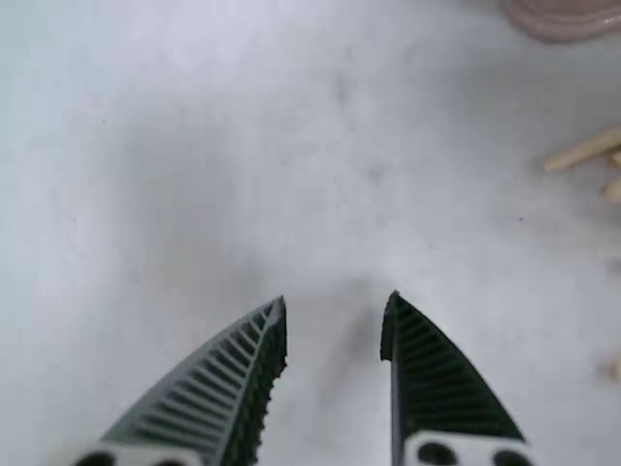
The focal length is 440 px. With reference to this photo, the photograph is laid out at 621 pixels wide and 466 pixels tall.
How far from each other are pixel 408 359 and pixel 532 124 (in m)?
0.096

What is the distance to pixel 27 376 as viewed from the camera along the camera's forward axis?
181 mm

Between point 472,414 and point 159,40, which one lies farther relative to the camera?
point 159,40

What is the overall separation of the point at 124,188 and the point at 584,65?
172 mm

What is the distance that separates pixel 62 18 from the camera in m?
0.194

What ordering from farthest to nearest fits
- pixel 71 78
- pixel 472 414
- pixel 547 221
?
pixel 71 78 > pixel 547 221 > pixel 472 414

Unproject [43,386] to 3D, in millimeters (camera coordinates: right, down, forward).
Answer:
(-109, 62, 179)

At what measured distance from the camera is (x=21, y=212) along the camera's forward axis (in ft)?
0.628

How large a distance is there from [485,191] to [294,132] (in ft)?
0.232

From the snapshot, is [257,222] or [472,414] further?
[257,222]

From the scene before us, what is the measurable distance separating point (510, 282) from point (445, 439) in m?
0.085

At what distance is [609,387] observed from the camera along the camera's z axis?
130mm

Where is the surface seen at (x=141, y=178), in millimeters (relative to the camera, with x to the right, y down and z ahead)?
(-69, -23, 178)

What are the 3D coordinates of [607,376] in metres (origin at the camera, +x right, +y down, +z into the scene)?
(0.089, 0.042, 0.131)

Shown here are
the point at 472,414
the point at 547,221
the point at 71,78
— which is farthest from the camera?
the point at 71,78

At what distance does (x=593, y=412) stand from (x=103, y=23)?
0.232 m

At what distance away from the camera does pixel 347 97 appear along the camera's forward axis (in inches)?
6.28

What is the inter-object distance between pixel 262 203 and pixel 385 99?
58mm

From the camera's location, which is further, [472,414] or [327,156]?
[327,156]

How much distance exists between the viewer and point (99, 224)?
182 millimetres

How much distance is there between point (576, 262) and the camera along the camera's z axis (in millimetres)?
136

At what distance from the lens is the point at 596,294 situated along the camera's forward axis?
0.439 ft

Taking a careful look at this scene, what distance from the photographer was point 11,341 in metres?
0.184
